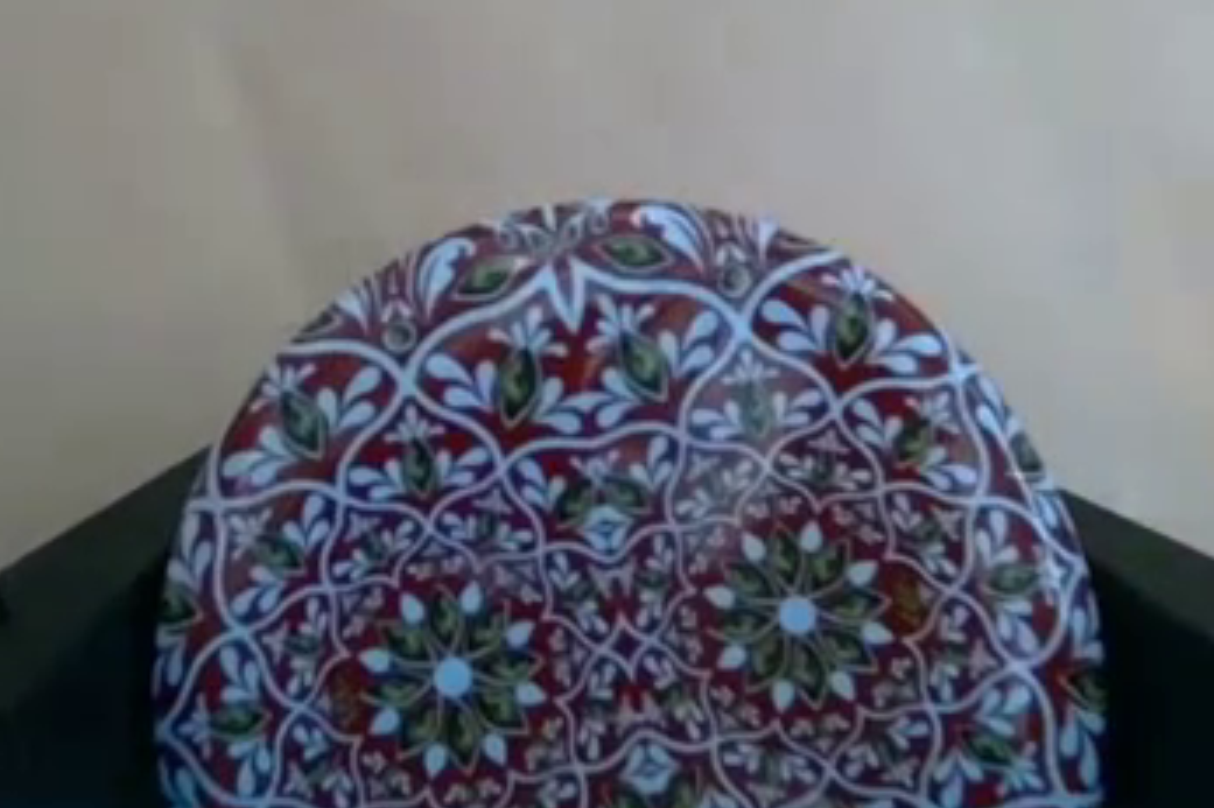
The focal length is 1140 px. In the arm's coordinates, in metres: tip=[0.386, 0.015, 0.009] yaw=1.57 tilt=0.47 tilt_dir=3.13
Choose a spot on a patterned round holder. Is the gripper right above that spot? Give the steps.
Patterned round holder: at (631, 568)
Where the gripper would land: (606, 495)
Gap right in the picture ≈ -0.003 m
Gap up in the picture ≈ -0.002 m
Picture right, in the arm's axes = (cos(yaw), sin(yaw)) = (cos(1.57), sin(1.57)) = (0.001, 1.000)
Picture up, in the arm's axes = (-sin(yaw), cos(yaw)) = (-1.000, 0.001)
Move = gap right × picture right + gap up × picture up = -0.003 × (0.001, 1.000) + (-0.002) × (-1.000, 0.001) = (0.002, -0.003) m
Target = tip + move = (0.386, 0.015) + (0.002, -0.003) = (0.388, 0.012) m
Length of the move = √(0.002² + (-0.003)²) = 0.004 m
Lined up (within 0.02 m)? 0.004 < 0.02, so yes
